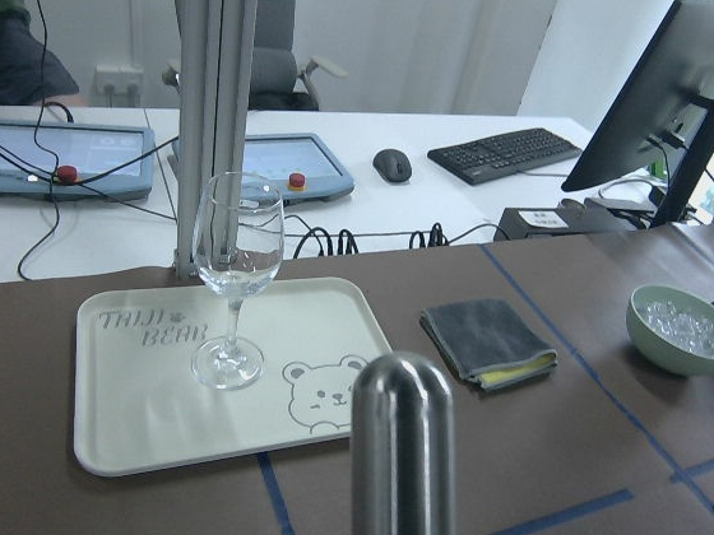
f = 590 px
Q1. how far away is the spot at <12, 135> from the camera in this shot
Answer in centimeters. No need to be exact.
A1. 102

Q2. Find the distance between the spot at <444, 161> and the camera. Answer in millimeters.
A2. 1315

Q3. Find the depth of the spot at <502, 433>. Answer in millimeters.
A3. 584

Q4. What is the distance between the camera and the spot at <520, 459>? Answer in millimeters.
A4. 563

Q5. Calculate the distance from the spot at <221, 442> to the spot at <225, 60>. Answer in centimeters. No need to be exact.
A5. 35

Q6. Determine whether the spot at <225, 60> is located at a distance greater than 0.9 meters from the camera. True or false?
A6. false

